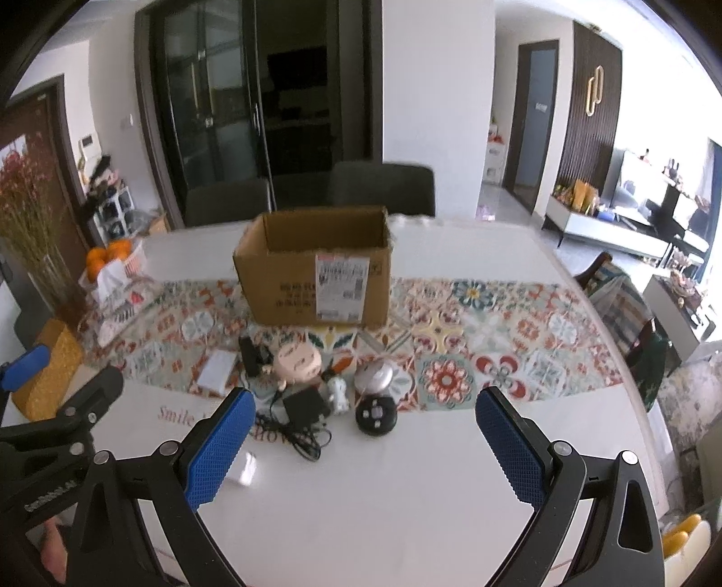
Find the distance between the round black disc at (x=376, y=416) and the camera. I need it in m.
0.335
In three-dimensional space, how far apart are the round black disc at (x=376, y=416) and the spot at pixel (x=332, y=215) in m?
0.335
So how far is the spot at pixel (x=441, y=526) from the spot at pixel (x=519, y=128) in m?
4.023
Compute the depth of the spot at pixel (x=207, y=190) in camera coordinates. I need it in m.
0.811
What depth does the camera see the spot at pixel (x=519, y=128) at in m?
2.615
Straight-line distance, the spot at pixel (x=460, y=268) to the spot at pixel (x=234, y=172) in m?
1.686
